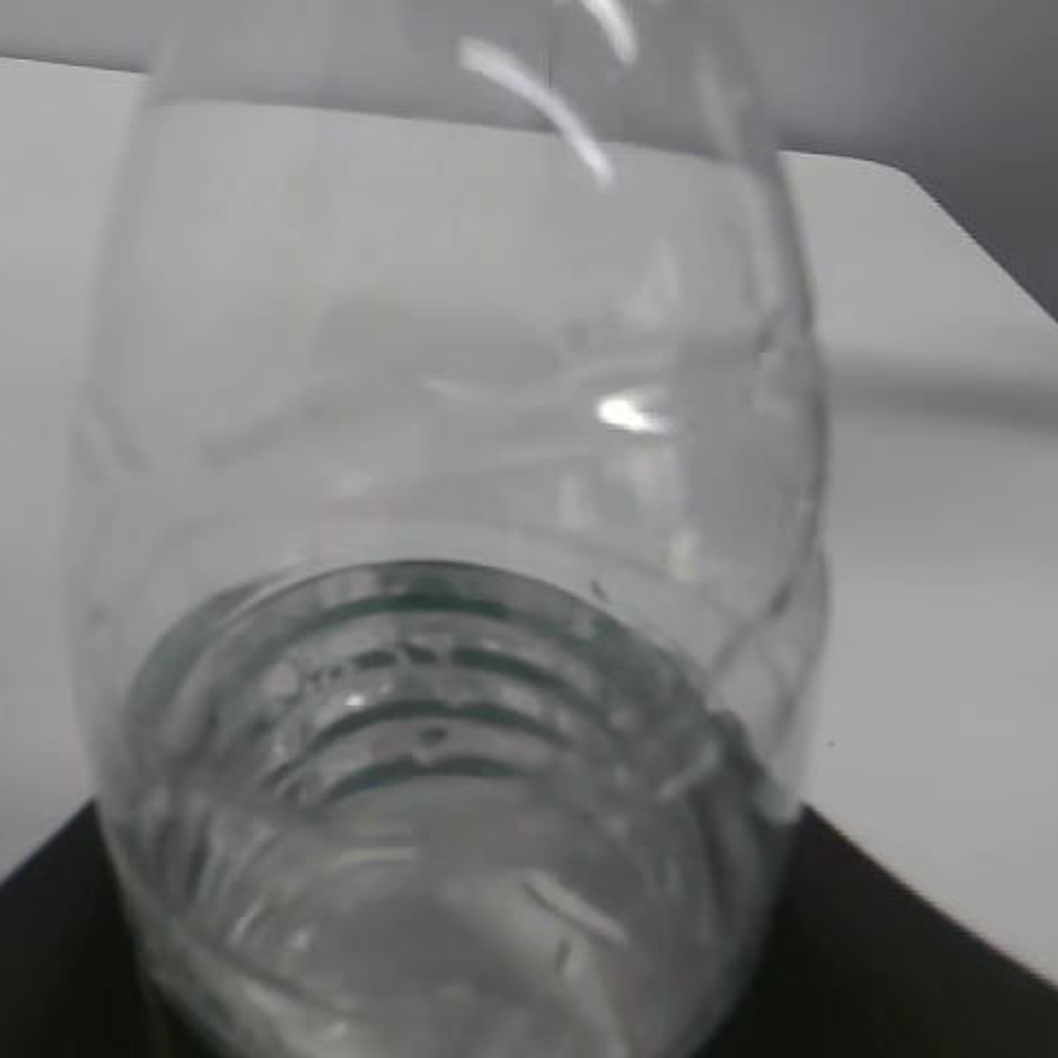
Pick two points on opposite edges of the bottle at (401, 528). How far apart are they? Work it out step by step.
Physical size ≈ 20.1 cm
Endpoints: (71, 528), (818, 528)
Apparent size = 818 - 71 = 747 px
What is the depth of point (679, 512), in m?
0.310
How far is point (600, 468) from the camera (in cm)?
32.6
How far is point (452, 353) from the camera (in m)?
0.379
